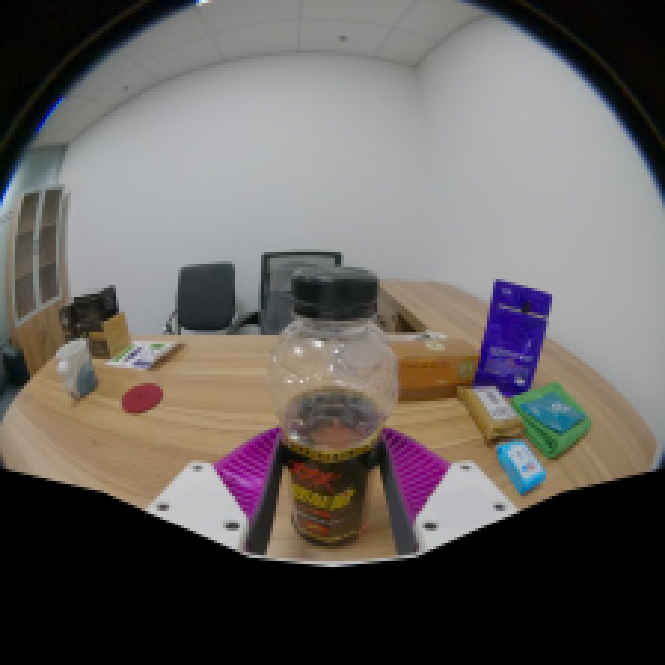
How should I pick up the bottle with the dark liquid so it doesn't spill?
Check that the black cap is tight, then grip it gently around the body and keep it upright.

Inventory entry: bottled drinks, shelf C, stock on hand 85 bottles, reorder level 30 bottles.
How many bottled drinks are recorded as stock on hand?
85 bottles

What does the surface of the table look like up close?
It has a light brown wood-grain pattern.

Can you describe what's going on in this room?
A gripper with purple ribbed fingers is positioned around a bottle of dark liquid on a wooden table. Various packets, a mug and a red disc are spread over the table, with office chairs behind it. The room has plain white walls and a cabinet off to the left.

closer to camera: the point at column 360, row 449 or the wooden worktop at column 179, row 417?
the point at column 360, row 449

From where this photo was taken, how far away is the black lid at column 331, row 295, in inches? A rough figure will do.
4 in

